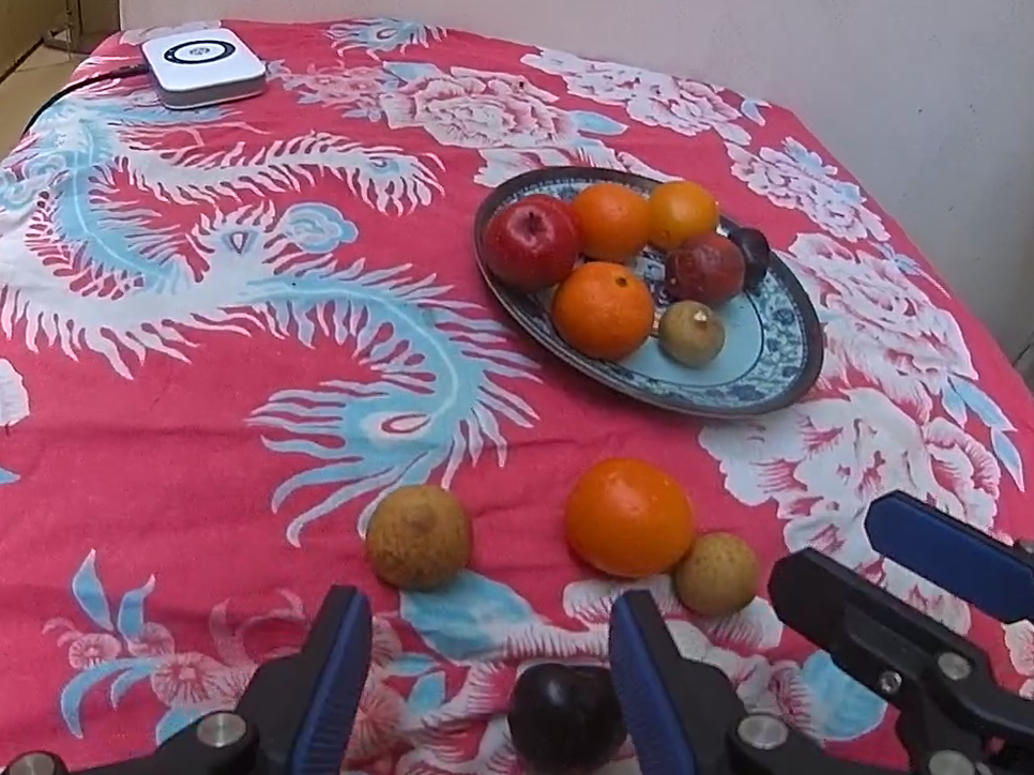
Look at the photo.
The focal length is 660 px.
> How wide should I open the fingers to get around the brown longan-like fruit?
1. 9 millimetres
2. 5 millimetres
3. 26 millimetres
4. 15 millimetres
3. 26 millimetres
> Estimate depth: the blue patterned plate.
1. 452 millimetres
2. 225 millimetres
2. 225 millimetres
> Seen from the camera, which is farther off, the brown longan-like fruit or the red floral tablecloth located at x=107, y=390?
1. the brown longan-like fruit
2. the red floral tablecloth
2. the red floral tablecloth
> What depth would a depth sensor at the camera report for the dark plum?
1. 127 millimetres
2. 79 millimetres
3. 207 millimetres
1. 127 millimetres
> I'd like the distance from the camera to the loose orange.
1. 35 millimetres
2. 160 millimetres
3. 75 millimetres
4. 344 millimetres
2. 160 millimetres
